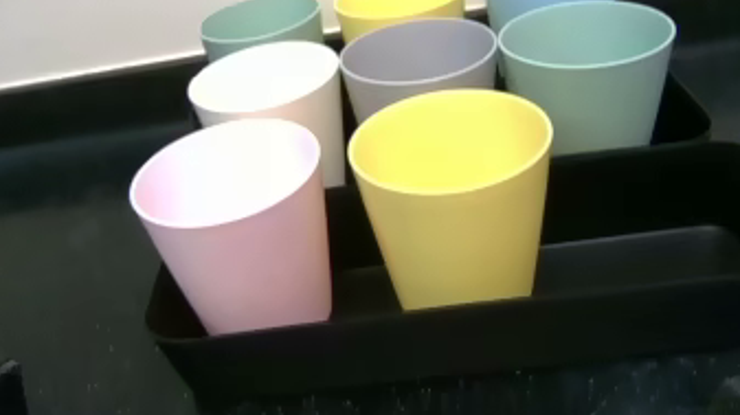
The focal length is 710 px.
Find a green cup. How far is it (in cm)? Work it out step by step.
Pixel: (609, 66)
Edge pixels: (508, 85), (666, 66)
Size in pixels = √((666 − 508)² + (85 − 66)²) = 159 px
Physical size ≈ 6.9 cm
Depth = focal length × physical size ÷ size in pixels = 710 × 6.9 ÷ 159 = 30.8 cm
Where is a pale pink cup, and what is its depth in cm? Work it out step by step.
Pixel: (227, 187)
Edge pixels: (220, 125), (238, 329)
Size in pixels = √((238 − 220)² + (329 − 125)²) = 205 px
Physical size ≈ 8.7 cm
Depth = focal length × physical size ÷ size in pixels = 710 × 8.7 ÷ 205 = 30.1 cm
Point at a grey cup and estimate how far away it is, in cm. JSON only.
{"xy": [427, 55], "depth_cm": 39.5}
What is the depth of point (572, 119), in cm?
32.9
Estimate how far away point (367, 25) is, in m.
0.428
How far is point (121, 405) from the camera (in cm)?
31.4
